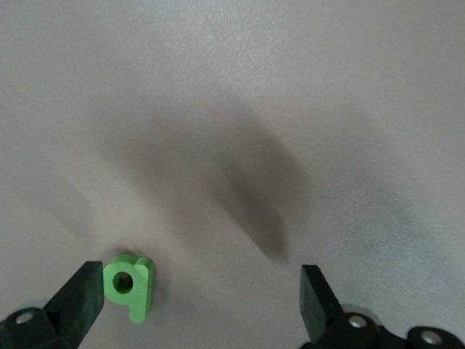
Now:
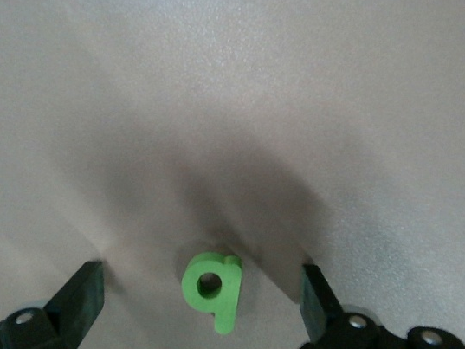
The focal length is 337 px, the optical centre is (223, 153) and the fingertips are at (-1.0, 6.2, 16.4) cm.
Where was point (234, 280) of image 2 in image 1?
[142, 278]
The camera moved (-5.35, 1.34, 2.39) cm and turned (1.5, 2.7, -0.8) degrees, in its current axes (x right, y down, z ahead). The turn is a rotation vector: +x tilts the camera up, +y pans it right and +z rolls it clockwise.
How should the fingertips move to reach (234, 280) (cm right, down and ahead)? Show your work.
Match in image 1: (142, 278)
Lens distortion: small
With the camera's turn undone = (142, 278) rotated by (-1.5, -2.7, 0.8) degrees = (122, 289)
Parallax in x = 122 - 234 = -112 px
Pixels from centre = 122 - 223 = -101 px
Depth = (focal length × move right - pixels from centre × move ahead) / parallax = (337 × (-5.35) - (-101) × 2.39) / (-112) = (-1802.95 - (-241.39)) / (-112) = -1561.56 / (-112) = 13.9 cm
Right of the camera = (x - centre x) × depth / focal length = (234 - 223) × 13.9 / 337 = 0.5 cm
Down from the camera = (y - centre y) × depth / focal length = (280 - 153) × 13.9 / 337 = 5.2 cm
From the fingertips = (right, down, depth) - fingertips = (0.5, 5.2, 13.9) - (-1.0, 6.2, 16.4) = (1.5, -1.0, -2.5) cm
Between the fingers? maybe
